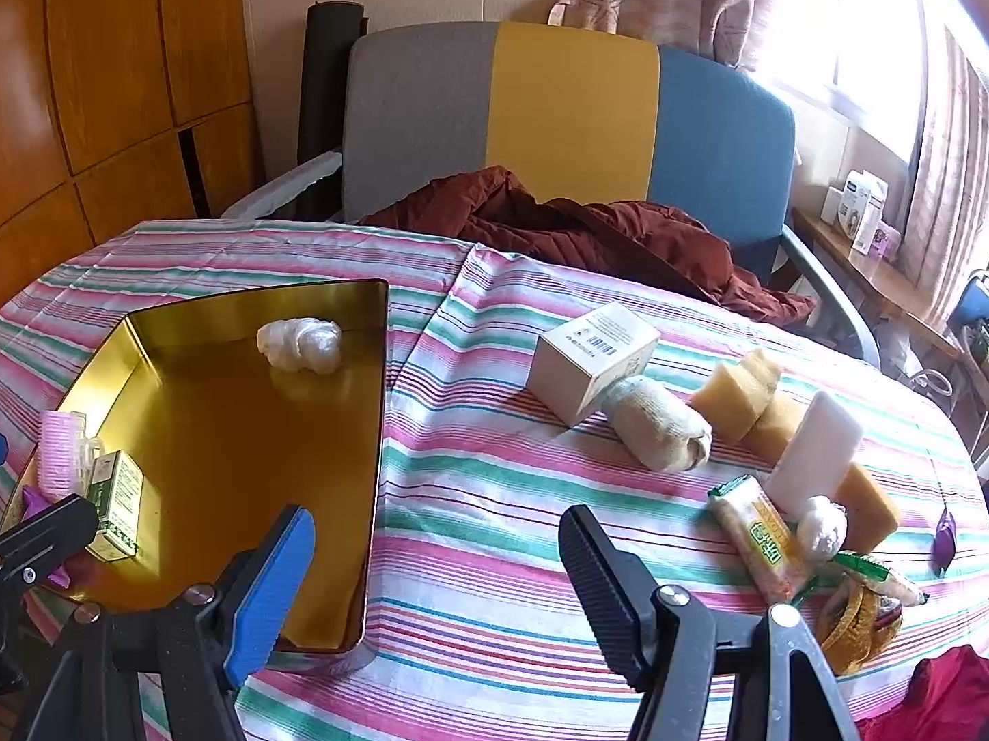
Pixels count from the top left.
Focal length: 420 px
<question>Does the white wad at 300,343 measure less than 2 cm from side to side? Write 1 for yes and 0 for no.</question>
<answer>0</answer>
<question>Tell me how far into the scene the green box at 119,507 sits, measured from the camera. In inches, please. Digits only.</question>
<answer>8.2</answer>
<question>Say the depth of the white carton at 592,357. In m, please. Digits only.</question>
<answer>0.266</answer>
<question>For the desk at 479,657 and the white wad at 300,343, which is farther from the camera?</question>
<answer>white wad</answer>
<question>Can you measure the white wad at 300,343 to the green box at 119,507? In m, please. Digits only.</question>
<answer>0.181</answer>
